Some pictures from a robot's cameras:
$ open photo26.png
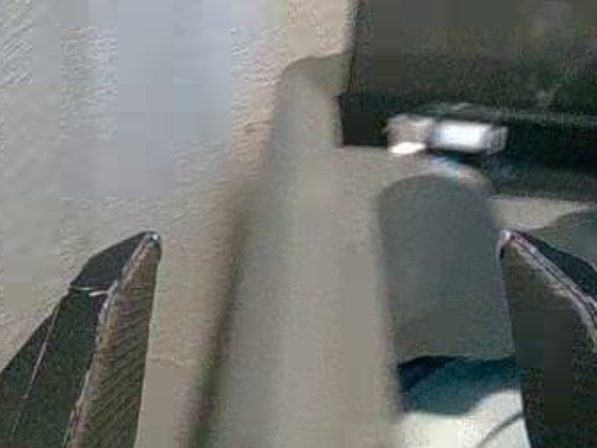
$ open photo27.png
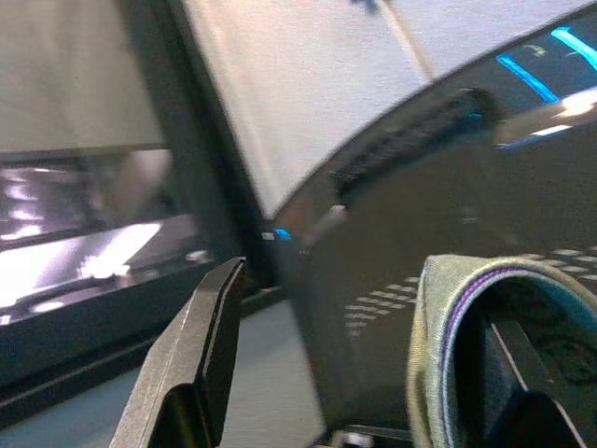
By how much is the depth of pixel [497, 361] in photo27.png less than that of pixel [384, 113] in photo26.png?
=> 240 mm.
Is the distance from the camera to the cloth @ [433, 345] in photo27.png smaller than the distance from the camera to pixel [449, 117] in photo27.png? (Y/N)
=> Y.
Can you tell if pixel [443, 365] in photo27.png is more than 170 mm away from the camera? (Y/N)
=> N.
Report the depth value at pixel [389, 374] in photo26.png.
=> 191 mm.
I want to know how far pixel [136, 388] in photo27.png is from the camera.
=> 70 mm.
